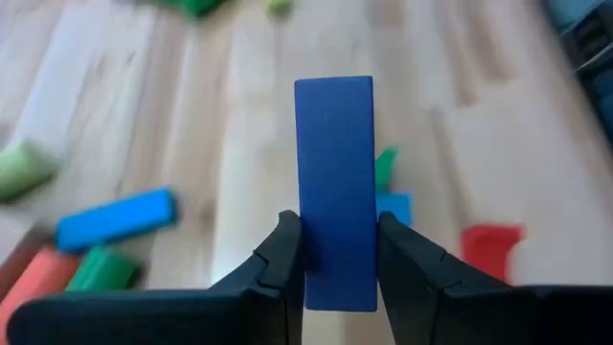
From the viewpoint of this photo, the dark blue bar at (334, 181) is 0.09 metres away.
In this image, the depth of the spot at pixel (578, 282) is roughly 0.22 metres.
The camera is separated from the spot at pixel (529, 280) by 0.22 metres.
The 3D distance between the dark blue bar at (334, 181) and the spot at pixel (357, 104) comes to 0.02 metres.
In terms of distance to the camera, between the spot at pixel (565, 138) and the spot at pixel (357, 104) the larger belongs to the spot at pixel (565, 138).
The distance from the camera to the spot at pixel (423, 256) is 0.07 metres.
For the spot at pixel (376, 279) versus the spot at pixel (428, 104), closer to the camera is the spot at pixel (376, 279).
